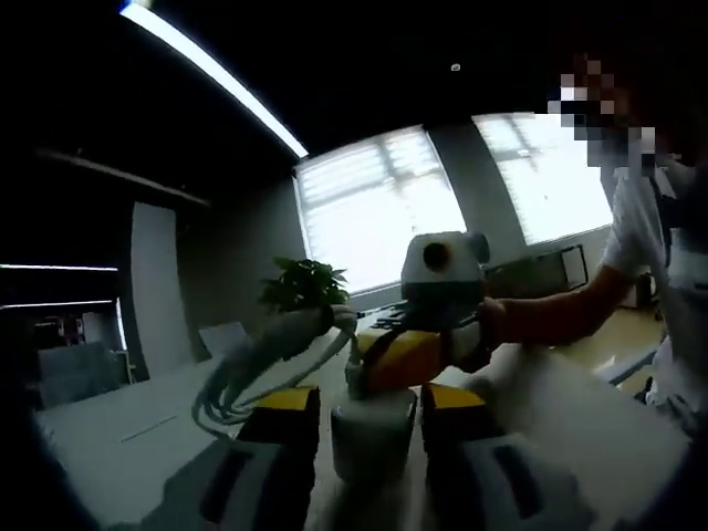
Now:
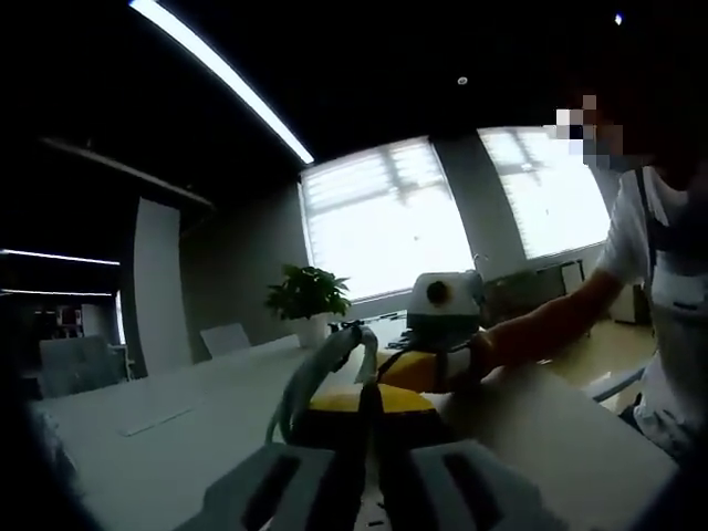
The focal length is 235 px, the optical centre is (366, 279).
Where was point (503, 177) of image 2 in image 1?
[500, 163]
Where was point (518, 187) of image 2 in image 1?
[515, 173]
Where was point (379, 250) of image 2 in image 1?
[378, 241]
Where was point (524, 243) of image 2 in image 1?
[524, 230]
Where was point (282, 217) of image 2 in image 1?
[278, 212]
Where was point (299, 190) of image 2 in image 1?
[294, 185]
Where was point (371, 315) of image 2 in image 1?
[371, 307]
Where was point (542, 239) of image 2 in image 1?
[542, 225]
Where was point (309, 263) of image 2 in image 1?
[306, 257]
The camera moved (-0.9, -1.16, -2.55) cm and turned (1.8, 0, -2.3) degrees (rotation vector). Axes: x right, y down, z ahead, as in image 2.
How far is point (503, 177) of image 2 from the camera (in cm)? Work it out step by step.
In image 1: (500, 163)
Lens distortion: too large to triangulate
Depth by eye: about 229.6 cm
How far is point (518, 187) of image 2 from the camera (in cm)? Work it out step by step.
In image 1: (515, 173)
Lens distortion: too large to triangulate
Depth by eye: about 224.9 cm
